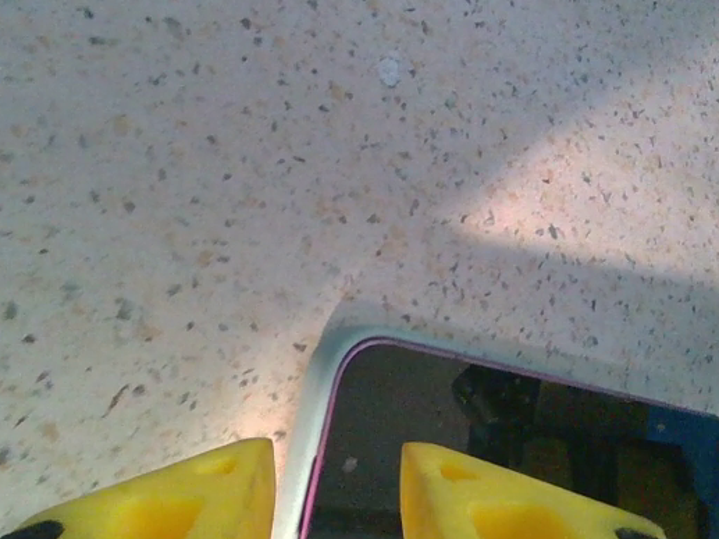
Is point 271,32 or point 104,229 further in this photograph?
point 271,32

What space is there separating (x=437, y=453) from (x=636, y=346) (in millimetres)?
136

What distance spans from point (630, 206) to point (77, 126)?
7.01 inches

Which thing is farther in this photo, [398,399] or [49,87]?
[398,399]

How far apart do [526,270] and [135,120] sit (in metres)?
0.116

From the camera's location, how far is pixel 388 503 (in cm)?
12.1

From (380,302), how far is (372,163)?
0.036m

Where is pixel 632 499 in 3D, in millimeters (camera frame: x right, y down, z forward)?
(81, 68, 164)

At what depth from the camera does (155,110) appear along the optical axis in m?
0.111

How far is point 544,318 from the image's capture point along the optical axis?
0.552 feet

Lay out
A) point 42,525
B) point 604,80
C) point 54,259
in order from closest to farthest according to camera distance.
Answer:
point 42,525
point 54,259
point 604,80

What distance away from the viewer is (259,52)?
12.5 centimetres

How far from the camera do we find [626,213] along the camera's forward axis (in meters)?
0.195

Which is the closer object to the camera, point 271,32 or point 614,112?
point 271,32

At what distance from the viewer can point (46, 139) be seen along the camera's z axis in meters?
0.100

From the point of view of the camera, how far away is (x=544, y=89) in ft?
0.581

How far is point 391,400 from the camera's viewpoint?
0.400 ft

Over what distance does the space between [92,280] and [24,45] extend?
1.83 inches

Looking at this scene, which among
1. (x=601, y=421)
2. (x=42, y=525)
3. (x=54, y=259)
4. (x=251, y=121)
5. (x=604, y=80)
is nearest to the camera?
(x=42, y=525)

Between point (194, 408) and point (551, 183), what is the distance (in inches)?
5.04

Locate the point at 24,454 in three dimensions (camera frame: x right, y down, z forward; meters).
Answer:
(-0.060, 0.033, 0.093)

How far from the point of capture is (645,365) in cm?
19.4

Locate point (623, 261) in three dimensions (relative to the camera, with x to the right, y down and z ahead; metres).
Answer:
(0.091, -0.003, 0.192)
